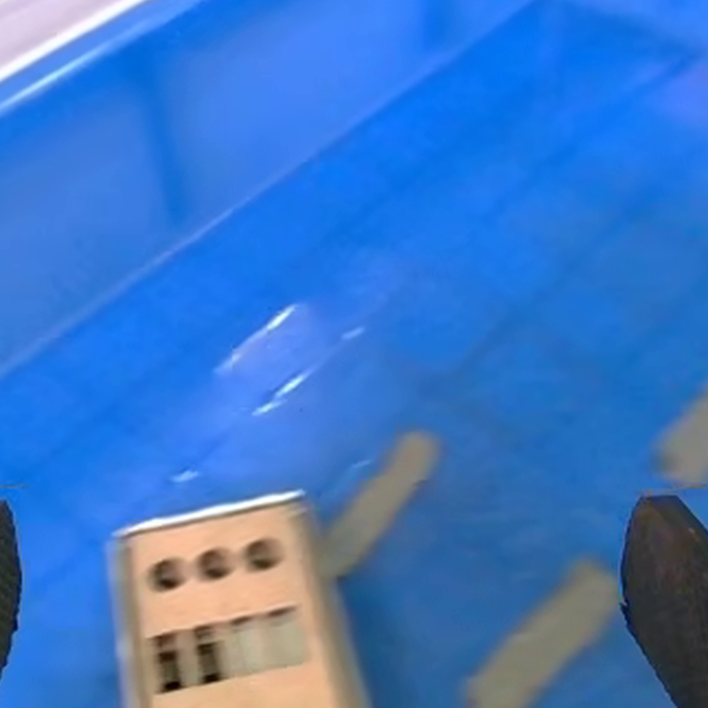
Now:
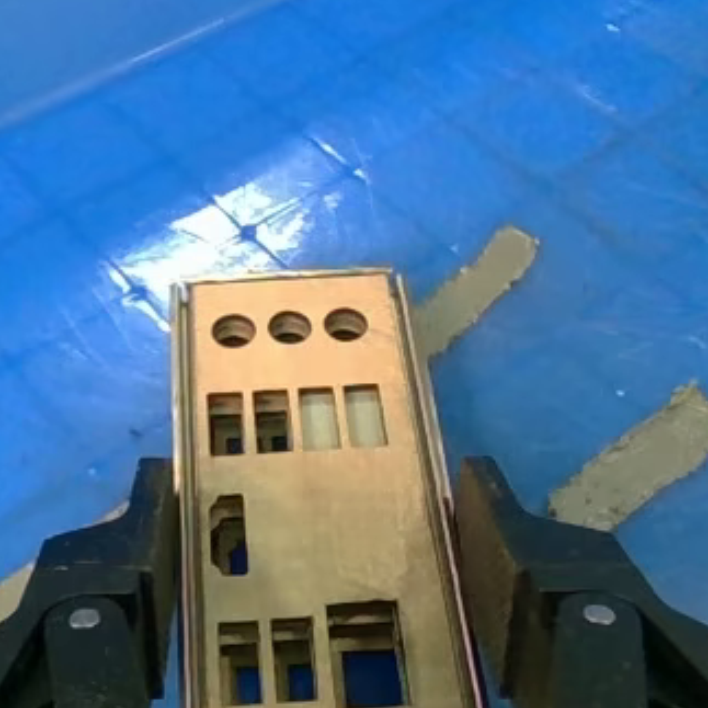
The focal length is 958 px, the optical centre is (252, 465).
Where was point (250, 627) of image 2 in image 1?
out of view
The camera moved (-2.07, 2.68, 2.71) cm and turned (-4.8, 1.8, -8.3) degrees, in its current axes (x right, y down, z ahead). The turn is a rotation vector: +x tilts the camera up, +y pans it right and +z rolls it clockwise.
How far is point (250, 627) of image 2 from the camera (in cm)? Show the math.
Match in image 1: out of view, so can't triangulate
Depth by eye ≈ 15.4 cm
